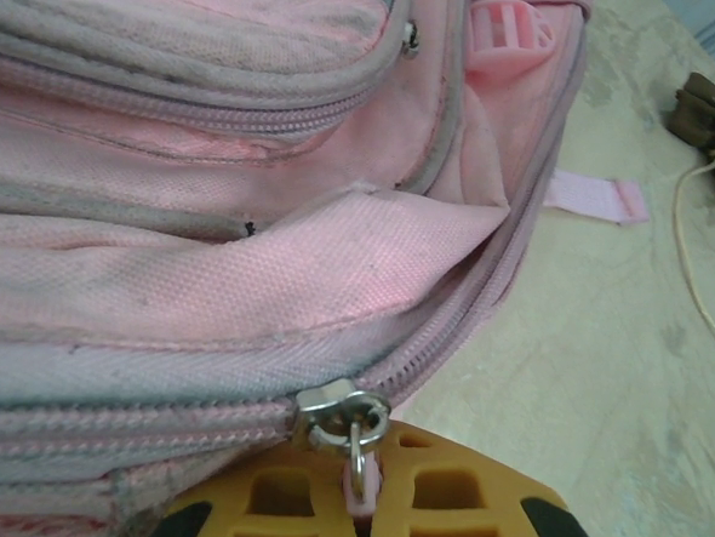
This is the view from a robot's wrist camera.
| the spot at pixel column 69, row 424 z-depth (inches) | 2.4 |
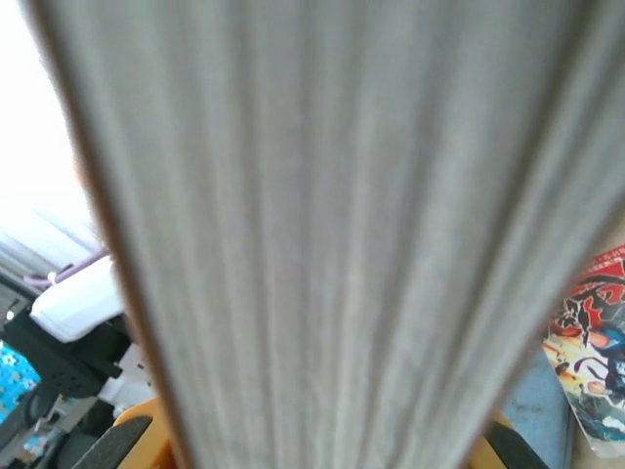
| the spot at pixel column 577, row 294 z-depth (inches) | 16.4 |
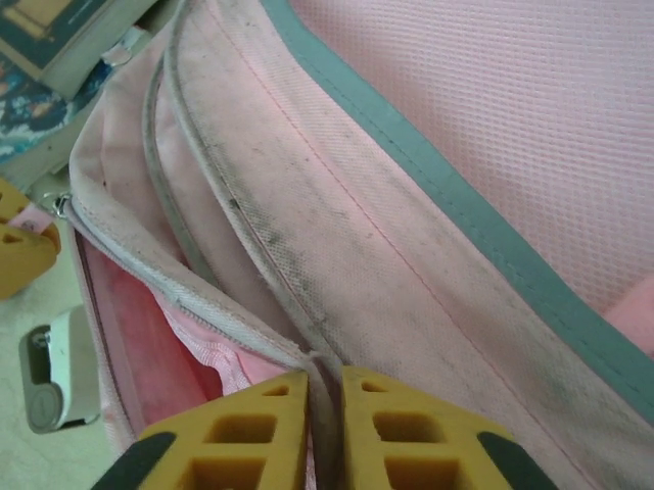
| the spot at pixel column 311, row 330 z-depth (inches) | 4.2 |
